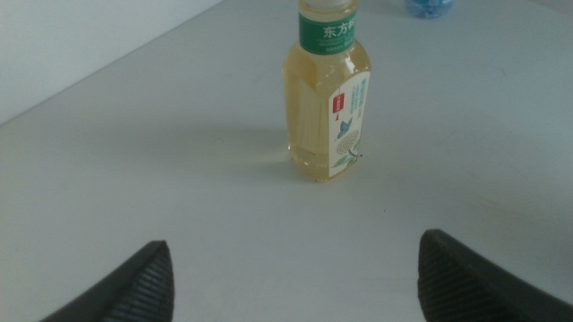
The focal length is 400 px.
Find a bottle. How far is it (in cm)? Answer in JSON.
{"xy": [327, 62], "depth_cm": 28.2}
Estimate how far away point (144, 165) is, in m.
0.417
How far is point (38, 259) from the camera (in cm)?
36.0
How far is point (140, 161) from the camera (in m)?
0.420
